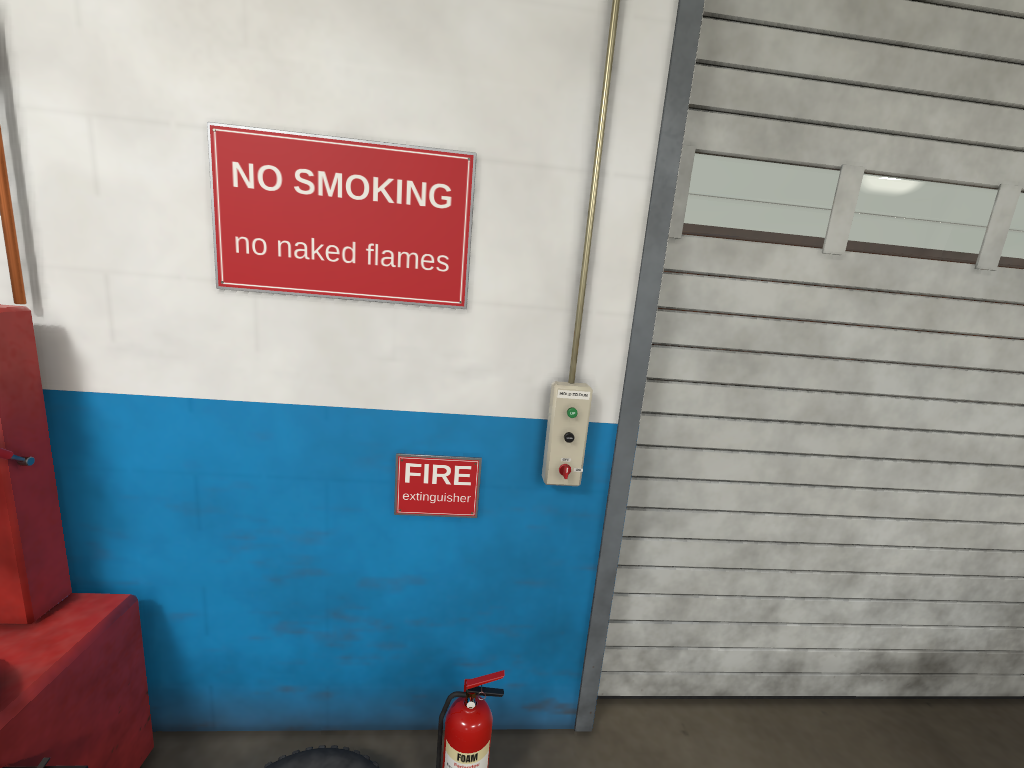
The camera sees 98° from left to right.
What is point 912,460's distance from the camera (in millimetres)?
1755

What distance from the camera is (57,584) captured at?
1.329 metres

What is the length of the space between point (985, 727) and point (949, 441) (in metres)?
1.303

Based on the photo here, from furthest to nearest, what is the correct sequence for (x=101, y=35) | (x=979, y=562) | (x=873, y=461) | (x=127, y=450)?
(x=979, y=562) → (x=873, y=461) → (x=127, y=450) → (x=101, y=35)

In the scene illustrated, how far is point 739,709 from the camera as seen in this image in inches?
74.83

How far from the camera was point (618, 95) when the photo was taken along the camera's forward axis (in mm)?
1261

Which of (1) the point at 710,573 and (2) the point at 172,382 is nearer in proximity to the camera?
(2) the point at 172,382

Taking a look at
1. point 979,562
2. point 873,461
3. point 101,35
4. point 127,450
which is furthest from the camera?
point 979,562

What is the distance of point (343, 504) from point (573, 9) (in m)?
1.594

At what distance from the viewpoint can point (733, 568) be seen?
5.904 feet

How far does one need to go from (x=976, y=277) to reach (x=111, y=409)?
2.892 metres

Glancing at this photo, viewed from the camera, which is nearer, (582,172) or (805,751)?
(582,172)

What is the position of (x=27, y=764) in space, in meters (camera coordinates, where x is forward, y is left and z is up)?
(1.076, 1.161, -0.912)

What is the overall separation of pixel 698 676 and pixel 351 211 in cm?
221.0

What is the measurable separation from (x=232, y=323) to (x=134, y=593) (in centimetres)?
98.3

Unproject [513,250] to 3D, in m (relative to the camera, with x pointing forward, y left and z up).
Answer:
(1.333, -0.004, 0.396)

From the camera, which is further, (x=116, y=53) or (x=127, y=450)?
(x=127, y=450)

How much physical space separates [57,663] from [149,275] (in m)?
1.044

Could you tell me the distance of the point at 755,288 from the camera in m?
1.538

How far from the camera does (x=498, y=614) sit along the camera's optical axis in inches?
63.39

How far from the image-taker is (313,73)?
1192mm

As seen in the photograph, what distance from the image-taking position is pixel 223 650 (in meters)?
1.557

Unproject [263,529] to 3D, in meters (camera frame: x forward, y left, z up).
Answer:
(1.468, 0.812, -0.476)
